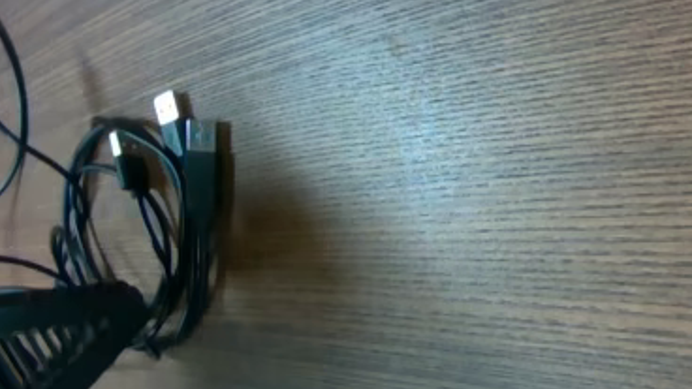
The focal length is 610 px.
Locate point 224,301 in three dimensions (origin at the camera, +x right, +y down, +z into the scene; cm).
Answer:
(-5.3, 4.8, 28.0)

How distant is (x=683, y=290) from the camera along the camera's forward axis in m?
0.15

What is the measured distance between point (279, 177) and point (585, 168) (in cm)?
12.5

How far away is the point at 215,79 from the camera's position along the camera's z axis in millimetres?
268

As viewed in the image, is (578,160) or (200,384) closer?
(578,160)

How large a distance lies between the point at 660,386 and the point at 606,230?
0.05 meters

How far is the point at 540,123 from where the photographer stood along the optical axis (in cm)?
17.3

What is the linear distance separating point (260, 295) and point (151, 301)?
8.2cm

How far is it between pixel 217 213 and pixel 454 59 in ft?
0.44

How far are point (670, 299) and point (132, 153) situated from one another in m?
0.25

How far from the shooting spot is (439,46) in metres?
0.19

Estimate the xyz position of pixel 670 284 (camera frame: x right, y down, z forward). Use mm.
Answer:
(87, 24, 152)

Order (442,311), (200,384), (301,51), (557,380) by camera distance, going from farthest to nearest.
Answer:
(200,384) → (301,51) → (442,311) → (557,380)

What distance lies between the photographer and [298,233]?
0.805 feet

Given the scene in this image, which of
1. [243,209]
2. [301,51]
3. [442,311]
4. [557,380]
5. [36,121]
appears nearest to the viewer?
[557,380]

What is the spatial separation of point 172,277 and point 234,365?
0.167 feet

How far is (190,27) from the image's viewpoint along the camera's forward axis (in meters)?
0.28

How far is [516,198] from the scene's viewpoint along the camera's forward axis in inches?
7.12

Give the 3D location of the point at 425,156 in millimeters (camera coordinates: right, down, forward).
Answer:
(27, -12, 201)

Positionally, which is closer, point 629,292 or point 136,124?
point 629,292

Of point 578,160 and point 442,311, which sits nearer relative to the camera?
point 578,160

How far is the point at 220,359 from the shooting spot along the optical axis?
0.29 meters

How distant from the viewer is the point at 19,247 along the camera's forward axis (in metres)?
0.41
